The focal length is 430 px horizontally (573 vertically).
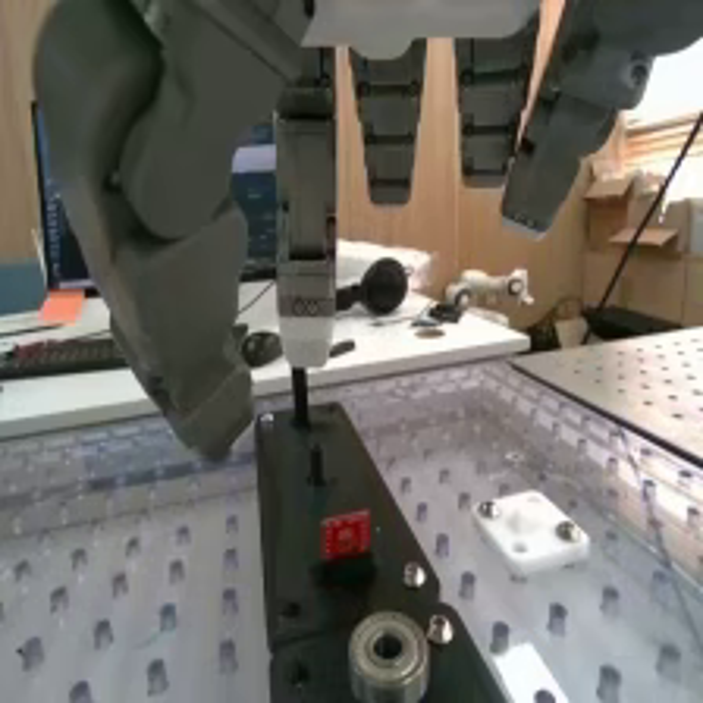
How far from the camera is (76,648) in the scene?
0.166 metres

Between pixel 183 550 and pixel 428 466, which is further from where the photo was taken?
pixel 428 466

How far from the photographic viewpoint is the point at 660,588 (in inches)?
6.75

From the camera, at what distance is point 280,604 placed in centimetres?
16.7

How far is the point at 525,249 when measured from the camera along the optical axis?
2.961m

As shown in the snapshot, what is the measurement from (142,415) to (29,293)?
213.4 centimetres

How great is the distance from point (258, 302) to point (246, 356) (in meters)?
0.530

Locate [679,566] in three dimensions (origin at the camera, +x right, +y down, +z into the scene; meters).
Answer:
(0.138, 0.069, 0.182)

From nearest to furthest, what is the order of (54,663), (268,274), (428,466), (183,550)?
(54,663)
(183,550)
(428,466)
(268,274)

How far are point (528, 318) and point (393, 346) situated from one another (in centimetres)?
254.2

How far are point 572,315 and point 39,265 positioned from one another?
3.336 meters

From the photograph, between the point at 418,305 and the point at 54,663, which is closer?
the point at 54,663

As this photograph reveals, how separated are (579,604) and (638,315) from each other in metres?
2.642

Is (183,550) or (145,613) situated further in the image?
(183,550)

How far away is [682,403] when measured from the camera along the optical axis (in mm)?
328

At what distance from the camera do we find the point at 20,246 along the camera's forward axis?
7.615ft

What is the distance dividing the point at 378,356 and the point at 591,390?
1.351ft

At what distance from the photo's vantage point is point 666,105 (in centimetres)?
272.0

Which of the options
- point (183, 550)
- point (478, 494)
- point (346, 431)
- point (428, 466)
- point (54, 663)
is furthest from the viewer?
point (346, 431)

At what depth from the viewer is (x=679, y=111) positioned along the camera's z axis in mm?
2638

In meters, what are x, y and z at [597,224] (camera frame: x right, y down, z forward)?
(1.701, -0.667, 3.006)

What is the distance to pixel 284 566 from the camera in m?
0.185

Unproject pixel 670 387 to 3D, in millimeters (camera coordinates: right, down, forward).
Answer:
(262, 24, 355)
